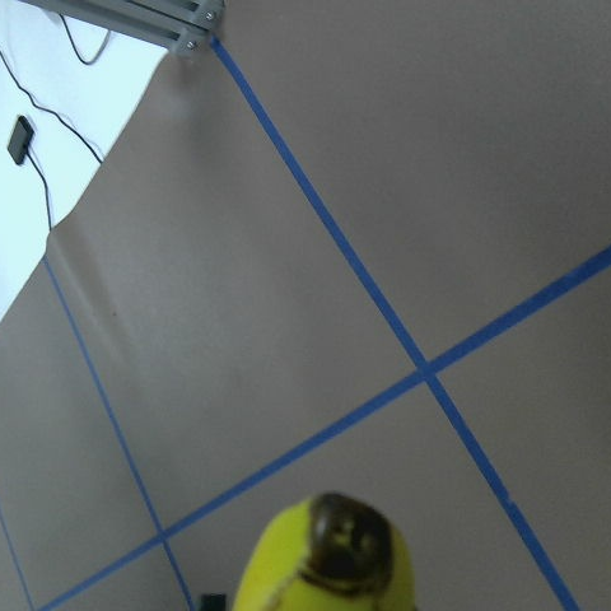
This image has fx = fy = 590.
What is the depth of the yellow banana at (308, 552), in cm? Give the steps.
Physical size ≈ 3.8 cm
Edges: (253, 552), (407, 552)
Apparent size = 407 - 253 = 154 px
Distance from the camera = focal length * physical size / apparent size = 590 * 3.8 / 154 = 14.6 cm
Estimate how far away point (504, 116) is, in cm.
39.4
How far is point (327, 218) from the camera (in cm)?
49.6
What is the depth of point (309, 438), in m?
0.53
